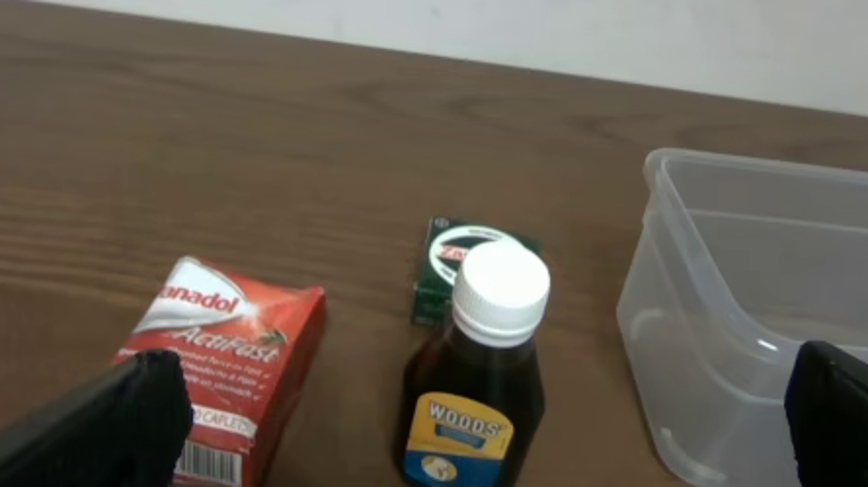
L/R of the dark green ointment box located at (453, 234) w.r.t. gripper: Left.
end effector advance needed to reach the dark green ointment box located at (453, 234): 219 millimetres.
